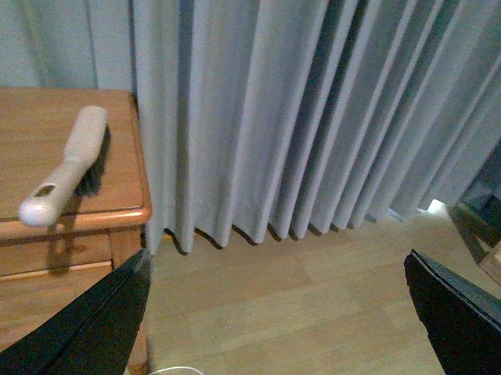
With a gradient filter shading the upper part of the frame, which of the light wooden nightstand at column 49, row 265 or the brush at column 77, row 176 receives heavier shading? -> the brush
If the image were cropped to keep only x < width / 2, would the light wooden nightstand at column 49, row 265 be cut out? -> no
Which of right or left would make the claim 'the light wooden nightstand at column 49, row 265 isn't on the gripper's ___' a lie, judging by the camera view? -> left
